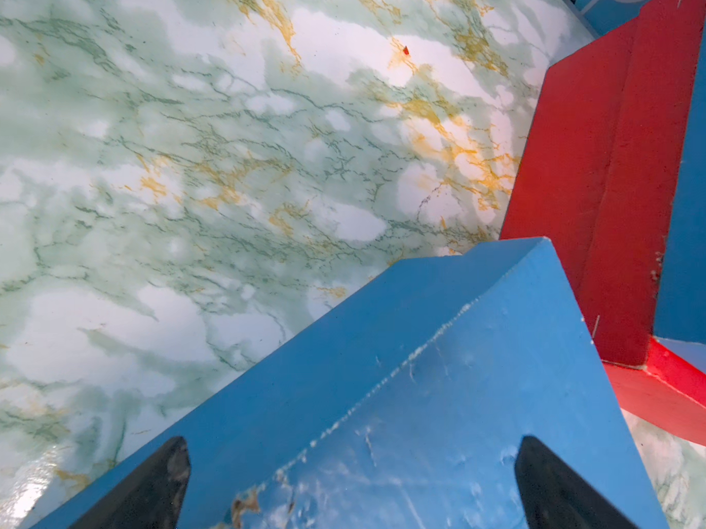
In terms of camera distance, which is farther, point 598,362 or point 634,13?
point 634,13

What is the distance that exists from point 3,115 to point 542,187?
33.9cm

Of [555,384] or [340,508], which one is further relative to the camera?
[555,384]

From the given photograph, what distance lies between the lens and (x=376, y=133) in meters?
0.247

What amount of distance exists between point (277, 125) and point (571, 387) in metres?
0.212

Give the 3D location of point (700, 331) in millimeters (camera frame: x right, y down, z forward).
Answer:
(154, 28, 157)

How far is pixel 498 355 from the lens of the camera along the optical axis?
0.495 ft

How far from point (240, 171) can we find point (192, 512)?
0.160 meters

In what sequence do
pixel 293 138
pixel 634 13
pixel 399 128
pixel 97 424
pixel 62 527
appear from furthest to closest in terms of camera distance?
pixel 634 13
pixel 399 128
pixel 293 138
pixel 97 424
pixel 62 527

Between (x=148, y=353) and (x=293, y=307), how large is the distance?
0.083m

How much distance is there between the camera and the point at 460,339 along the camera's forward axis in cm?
14.2

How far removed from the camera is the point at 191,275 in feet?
0.632

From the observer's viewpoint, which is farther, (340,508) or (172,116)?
(172,116)

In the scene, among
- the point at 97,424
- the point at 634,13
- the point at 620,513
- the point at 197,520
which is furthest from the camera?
the point at 634,13

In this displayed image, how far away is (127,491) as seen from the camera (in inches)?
2.85

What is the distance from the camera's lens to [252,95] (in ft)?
0.686

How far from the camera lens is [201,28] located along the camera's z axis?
197 mm

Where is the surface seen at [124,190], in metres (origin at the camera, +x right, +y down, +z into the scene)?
(-0.121, -0.037, 0.179)

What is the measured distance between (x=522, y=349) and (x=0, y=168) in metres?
0.254

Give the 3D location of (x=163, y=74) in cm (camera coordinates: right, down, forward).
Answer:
(-10.6, -10.0, 18.8)

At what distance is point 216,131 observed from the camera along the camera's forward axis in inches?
7.86

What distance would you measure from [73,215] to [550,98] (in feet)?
1.207

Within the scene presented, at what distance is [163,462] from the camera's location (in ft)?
0.277
